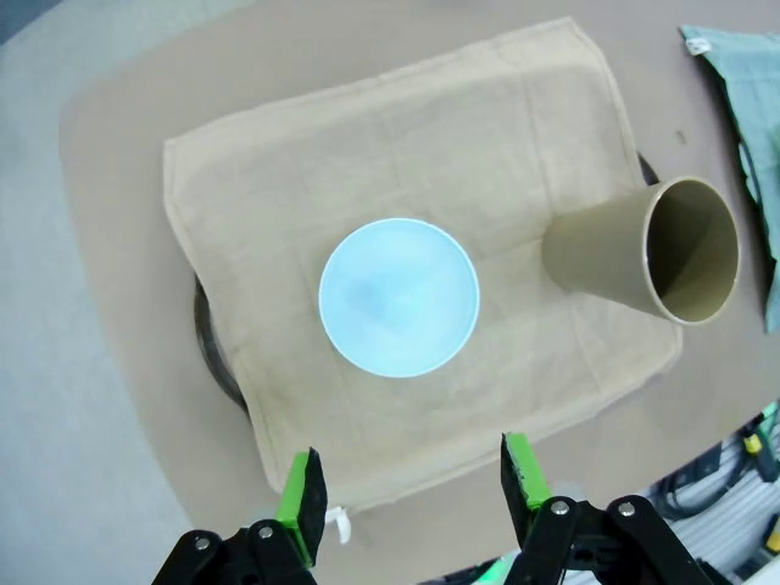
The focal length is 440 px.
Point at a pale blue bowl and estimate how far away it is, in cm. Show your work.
Position in the image: (399, 287)
Endpoints: (399, 218), (399, 377)
Span in the image = 377 − 218 = 159 px
Actual span ≈ 11.6 cm
Depth = focal length × actual span / span in the image = 440 × 11.6 / 159 = 32.1 cm
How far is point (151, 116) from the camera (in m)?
0.321
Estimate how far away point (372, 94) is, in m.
0.344
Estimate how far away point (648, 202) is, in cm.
21.1
